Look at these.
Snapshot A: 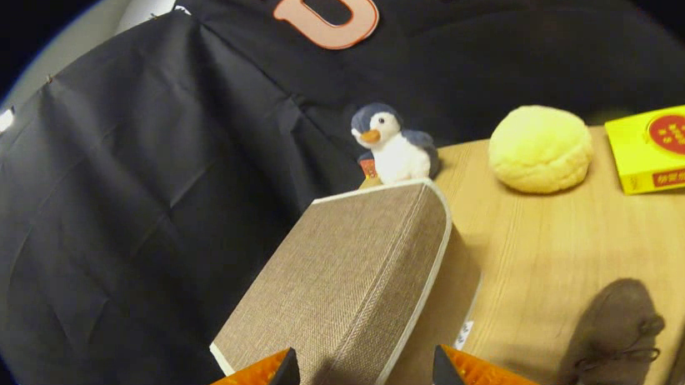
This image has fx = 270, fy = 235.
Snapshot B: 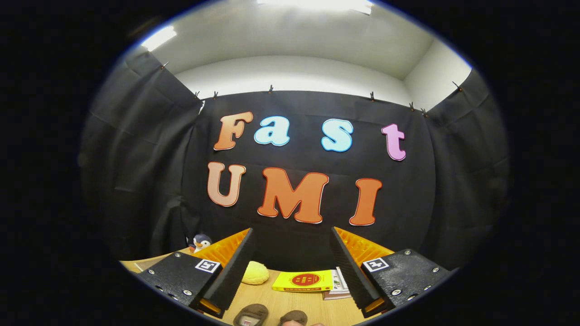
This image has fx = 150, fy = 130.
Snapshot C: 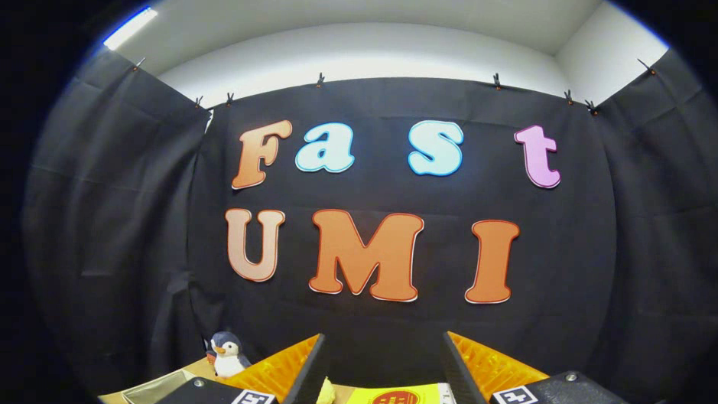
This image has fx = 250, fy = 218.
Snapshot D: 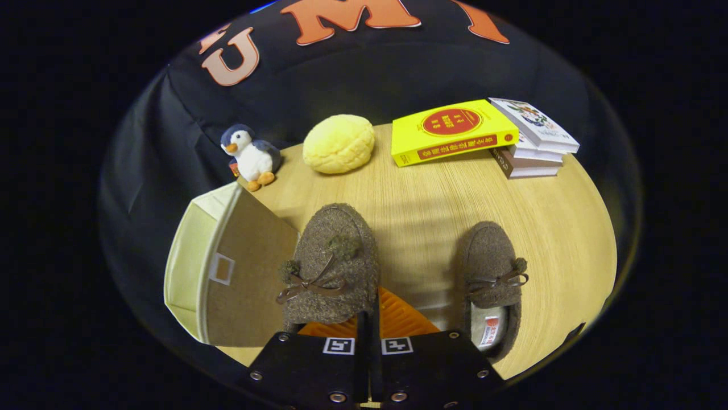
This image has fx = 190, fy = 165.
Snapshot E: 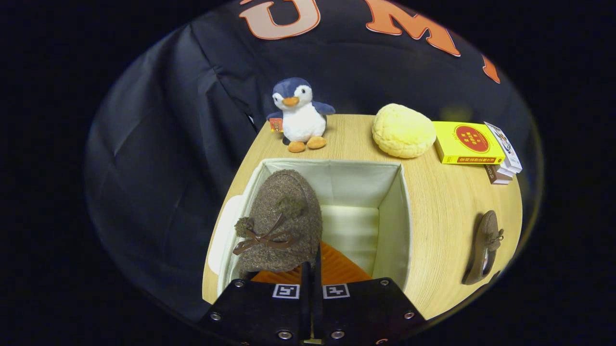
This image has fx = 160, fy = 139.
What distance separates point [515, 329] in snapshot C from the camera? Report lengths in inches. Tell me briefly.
24.4 inches.
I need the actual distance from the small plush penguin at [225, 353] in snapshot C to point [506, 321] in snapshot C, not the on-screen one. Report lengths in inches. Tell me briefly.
Around 37.1 inches, point to point.
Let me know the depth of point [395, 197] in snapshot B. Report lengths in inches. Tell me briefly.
About 29.9 inches from the camera.
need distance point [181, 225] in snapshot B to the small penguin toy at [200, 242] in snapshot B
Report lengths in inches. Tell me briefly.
About 21.8 inches, straight-line.
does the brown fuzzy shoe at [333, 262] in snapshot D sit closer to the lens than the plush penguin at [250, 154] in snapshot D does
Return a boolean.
true
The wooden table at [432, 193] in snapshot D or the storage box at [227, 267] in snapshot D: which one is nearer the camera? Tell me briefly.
Looks like the storage box.
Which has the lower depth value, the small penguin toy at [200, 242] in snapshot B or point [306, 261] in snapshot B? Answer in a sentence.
The small penguin toy at [200, 242] in snapshot B is closer to the camera.
